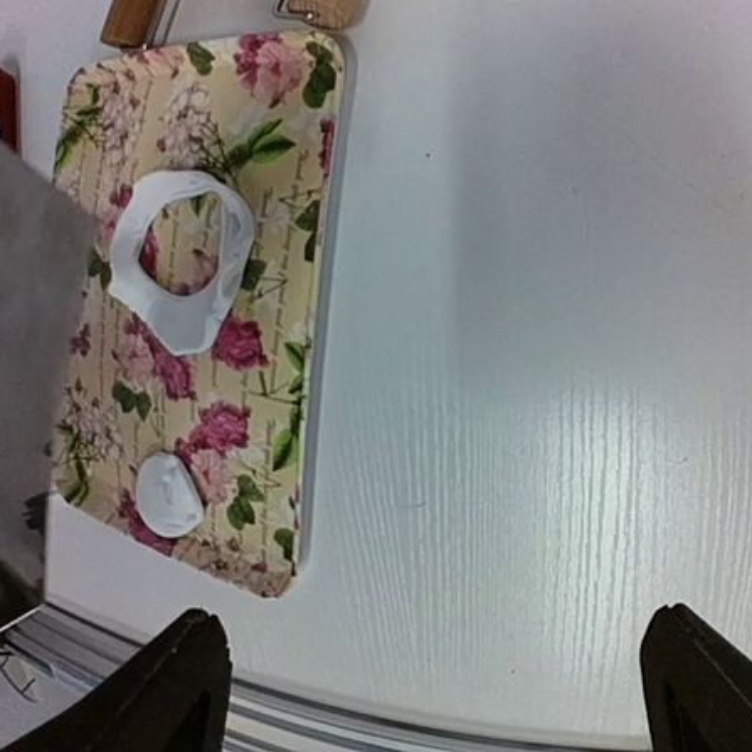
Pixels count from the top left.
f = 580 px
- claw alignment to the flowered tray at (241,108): left 10.4 cm; up 7.8 cm
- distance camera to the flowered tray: 26.8 cm
